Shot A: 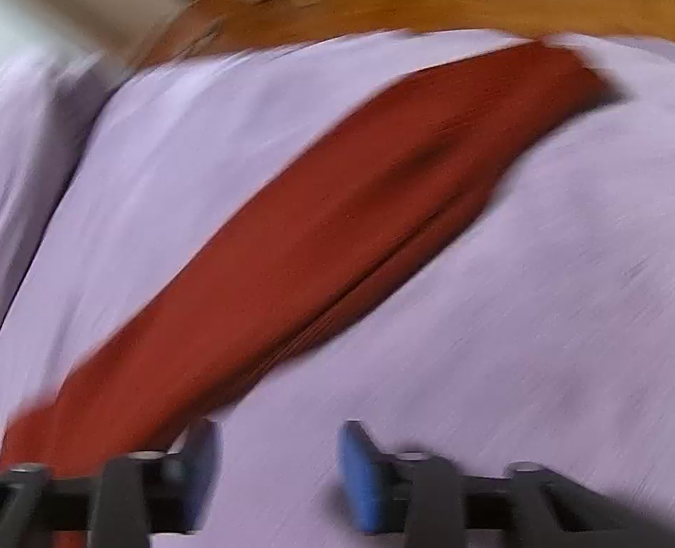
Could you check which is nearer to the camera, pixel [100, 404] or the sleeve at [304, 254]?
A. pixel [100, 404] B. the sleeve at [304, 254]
B.
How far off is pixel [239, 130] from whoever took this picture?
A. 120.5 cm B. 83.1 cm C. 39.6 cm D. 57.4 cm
C.
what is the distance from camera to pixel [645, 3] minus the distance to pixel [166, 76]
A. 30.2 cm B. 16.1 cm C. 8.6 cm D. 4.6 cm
B.
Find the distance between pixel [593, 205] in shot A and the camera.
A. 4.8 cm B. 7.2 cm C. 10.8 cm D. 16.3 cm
D.
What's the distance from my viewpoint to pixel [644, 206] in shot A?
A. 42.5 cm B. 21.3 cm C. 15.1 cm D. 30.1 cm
C.
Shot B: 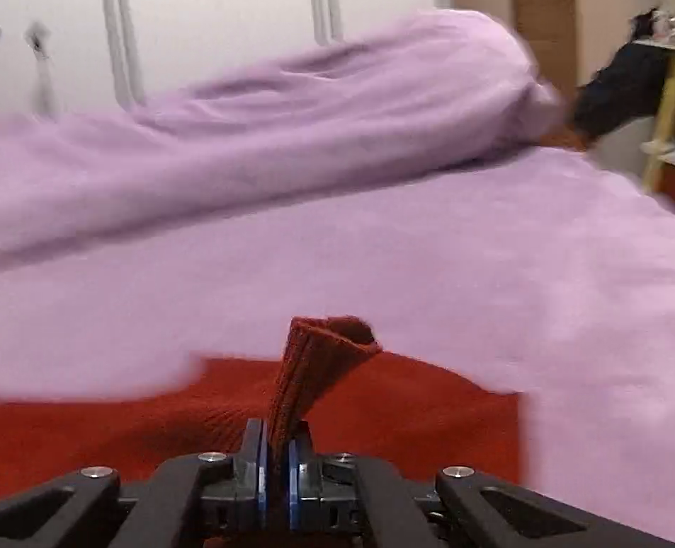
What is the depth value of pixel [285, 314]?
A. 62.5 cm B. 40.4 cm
B.
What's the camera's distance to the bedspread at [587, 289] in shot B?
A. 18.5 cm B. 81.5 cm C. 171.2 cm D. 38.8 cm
D.
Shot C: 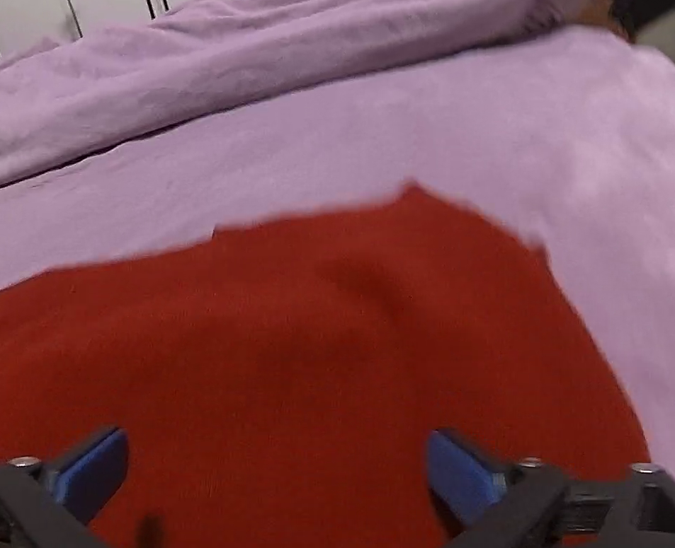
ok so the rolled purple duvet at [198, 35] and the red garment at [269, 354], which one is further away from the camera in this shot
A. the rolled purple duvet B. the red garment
A.
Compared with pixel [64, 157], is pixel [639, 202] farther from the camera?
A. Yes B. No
B.
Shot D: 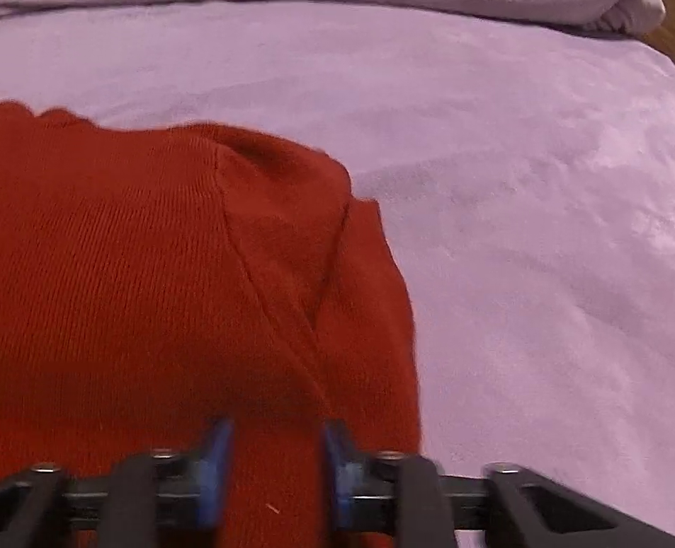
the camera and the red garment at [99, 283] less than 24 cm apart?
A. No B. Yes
B.
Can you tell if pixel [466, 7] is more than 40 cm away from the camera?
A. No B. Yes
B.
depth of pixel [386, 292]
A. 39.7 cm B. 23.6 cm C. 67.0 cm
B.
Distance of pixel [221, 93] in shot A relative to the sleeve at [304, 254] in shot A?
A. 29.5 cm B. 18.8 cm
A.
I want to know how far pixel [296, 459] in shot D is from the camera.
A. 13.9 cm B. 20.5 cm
A.
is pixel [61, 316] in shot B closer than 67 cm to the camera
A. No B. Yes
B.
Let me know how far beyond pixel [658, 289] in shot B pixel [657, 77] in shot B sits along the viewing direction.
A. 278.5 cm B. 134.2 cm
B.
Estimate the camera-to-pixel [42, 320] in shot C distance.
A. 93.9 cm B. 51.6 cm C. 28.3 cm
C.
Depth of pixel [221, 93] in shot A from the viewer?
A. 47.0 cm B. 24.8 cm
A.
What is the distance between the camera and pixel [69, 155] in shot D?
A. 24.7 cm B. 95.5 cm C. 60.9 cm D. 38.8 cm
A.
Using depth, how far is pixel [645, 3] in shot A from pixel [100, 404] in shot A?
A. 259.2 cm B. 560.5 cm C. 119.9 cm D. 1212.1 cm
C.
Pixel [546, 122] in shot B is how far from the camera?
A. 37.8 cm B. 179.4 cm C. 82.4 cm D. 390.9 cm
C.
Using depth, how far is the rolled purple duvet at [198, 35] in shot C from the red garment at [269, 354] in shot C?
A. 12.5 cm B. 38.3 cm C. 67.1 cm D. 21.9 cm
C.
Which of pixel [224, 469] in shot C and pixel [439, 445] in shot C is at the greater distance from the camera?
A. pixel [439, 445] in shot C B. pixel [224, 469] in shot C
B.
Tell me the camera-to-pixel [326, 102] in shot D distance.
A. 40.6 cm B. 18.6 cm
A.
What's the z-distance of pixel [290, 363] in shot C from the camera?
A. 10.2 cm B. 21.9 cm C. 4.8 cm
B.
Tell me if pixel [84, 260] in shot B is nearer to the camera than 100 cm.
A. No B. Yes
B.
